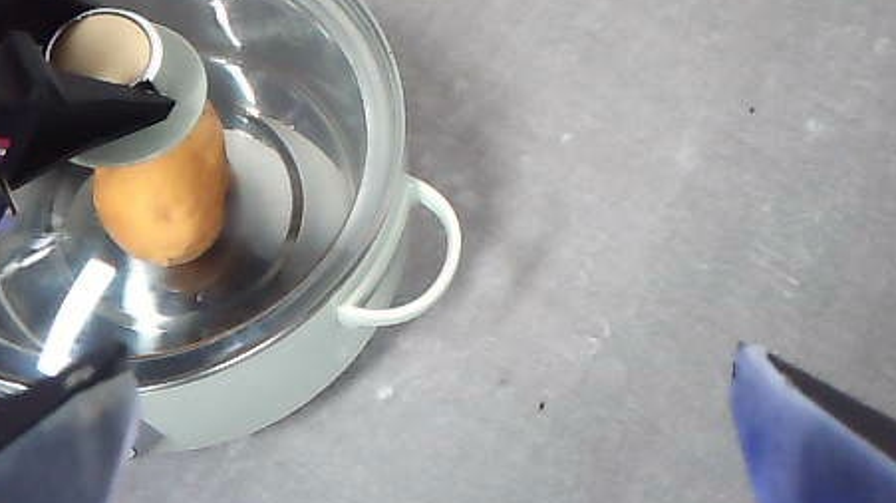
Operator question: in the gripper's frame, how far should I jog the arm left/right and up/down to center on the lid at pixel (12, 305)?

left: 20.9 centimetres / down: 14.1 centimetres

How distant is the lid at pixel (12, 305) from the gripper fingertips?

roughly 37.8 centimetres

